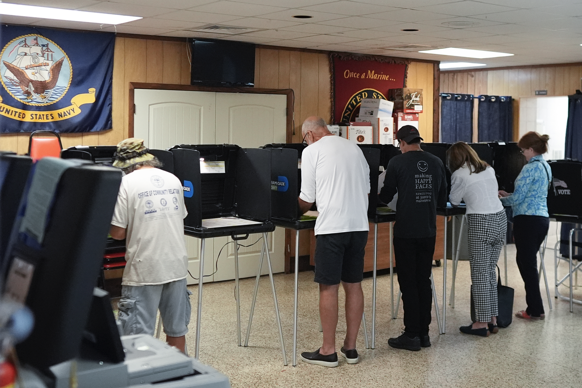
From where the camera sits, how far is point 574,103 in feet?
27.5

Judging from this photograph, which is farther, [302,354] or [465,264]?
[465,264]

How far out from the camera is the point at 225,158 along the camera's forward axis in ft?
12.8

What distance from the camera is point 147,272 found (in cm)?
291

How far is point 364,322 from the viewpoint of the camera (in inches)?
167

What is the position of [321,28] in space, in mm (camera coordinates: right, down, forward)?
(261, -1435, 5219)

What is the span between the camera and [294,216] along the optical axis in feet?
12.6

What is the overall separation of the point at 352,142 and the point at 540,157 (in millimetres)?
1911

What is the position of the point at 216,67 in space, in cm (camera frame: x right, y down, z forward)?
(-72, -123, 588)

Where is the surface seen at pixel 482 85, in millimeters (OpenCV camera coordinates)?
(2997, -1697, 9430)

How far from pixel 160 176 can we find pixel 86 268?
2167 millimetres

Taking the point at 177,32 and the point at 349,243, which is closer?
the point at 349,243

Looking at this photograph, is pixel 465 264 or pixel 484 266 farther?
pixel 465 264

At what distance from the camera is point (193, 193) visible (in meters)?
3.49

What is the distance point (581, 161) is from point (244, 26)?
407cm

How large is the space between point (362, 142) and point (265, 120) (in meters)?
1.13

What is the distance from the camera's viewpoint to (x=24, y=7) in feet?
14.2

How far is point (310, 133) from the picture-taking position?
3898 millimetres

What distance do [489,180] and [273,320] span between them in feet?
6.52

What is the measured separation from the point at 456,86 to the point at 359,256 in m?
6.57

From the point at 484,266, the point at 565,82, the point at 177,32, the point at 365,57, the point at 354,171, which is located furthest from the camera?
the point at 565,82

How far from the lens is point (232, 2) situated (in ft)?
13.4

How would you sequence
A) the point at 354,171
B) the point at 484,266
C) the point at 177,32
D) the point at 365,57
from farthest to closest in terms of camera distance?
the point at 365,57
the point at 177,32
the point at 484,266
the point at 354,171
